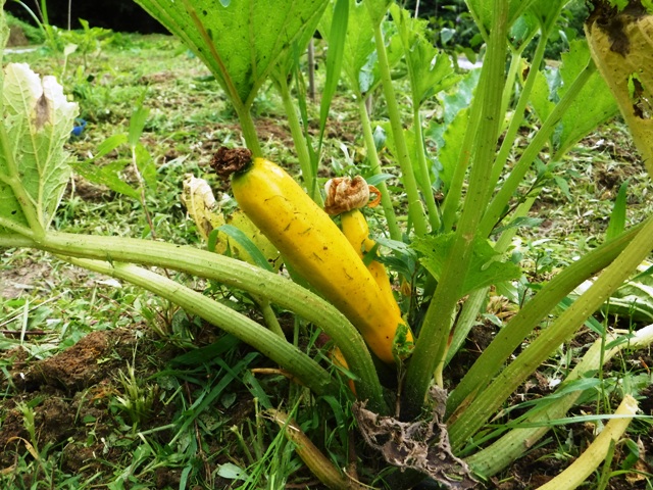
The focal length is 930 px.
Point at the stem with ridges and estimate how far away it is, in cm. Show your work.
Pixel: (238, 281)
Edge pixels: (14, 241), (369, 354)
Apparent size = √((369 − 14)² + (354 − 241)²) = 373 px
Actual size ≈ 27.4 cm
Distance from the camera = focal length × actual size ÷ apparent size = 930 × 27.4 ÷ 373 = 68.3 cm
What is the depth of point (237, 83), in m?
0.73
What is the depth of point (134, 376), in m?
0.85
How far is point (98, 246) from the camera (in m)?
0.68
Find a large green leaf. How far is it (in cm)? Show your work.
Pixel: (583, 104)
Edge pixels: (571, 43), (575, 142)
Apparent size = √((575 − 571)² + (142 − 43)²) = 99 px
Actual size ≈ 9.2 cm
Distance from the camera = focal length × actual size ÷ apparent size = 930 × 9.2 ÷ 99 = 86.4 cm
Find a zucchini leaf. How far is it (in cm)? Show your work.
Pixel: (478, 266)
Edge pixels: (412, 246), (517, 277)
Apparent size = √((517 − 412)² + (277 − 246)²) = 109 px
Actual size ≈ 8.1 cm
Distance from the camera = focal length × actual size ÷ apparent size = 930 × 8.1 ÷ 109 = 69.1 cm
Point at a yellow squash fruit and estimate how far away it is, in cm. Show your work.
Pixel: (311, 246)
Edge pixels: (228, 150), (393, 360)
Apparent size = √((393 − 228)² + (360 − 150)²) = 267 px
Actual size ≈ 20.6 cm
Distance from the camera = focal length × actual size ÷ apparent size = 930 × 20.6 ÷ 267 = 71.8 cm
